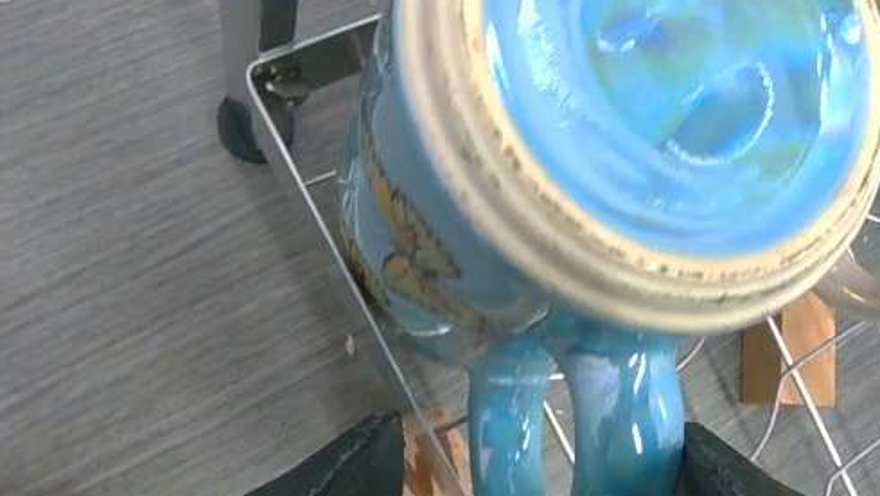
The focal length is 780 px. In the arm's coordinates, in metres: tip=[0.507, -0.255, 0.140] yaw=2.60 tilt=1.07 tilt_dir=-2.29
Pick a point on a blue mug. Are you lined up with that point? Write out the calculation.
Blue mug: pixel (611, 166)
Spot straight below the gripper: (533, 433)
Gap right in the picture ≈ -0.004 m
Gap up in the picture ≈ 0.035 m
Picture right, in the arm's axes = (cos(yaw), sin(yaw)) = (cos(2.60), sin(2.60)) = (-0.857, 0.516)
Picture up, in the arm's axes = (-sin(yaw), cos(yaw)) = (-0.516, -0.857)
Move = gap right · picture right + gap up · picture up = -0.004 · (-0.857, 0.516) + 0.035 · (-0.516, -0.857) = (-0.015, -0.032) m
New position = tip + move = (0.507, -0.255) + (-0.015, -0.032) = (0.492, -0.287) m
Distance to move = √((-0.015)² + (-0.032)²) = 0.035 m
Lined up (within 0.02 m)? 0.035 ≥ 0.02, so no
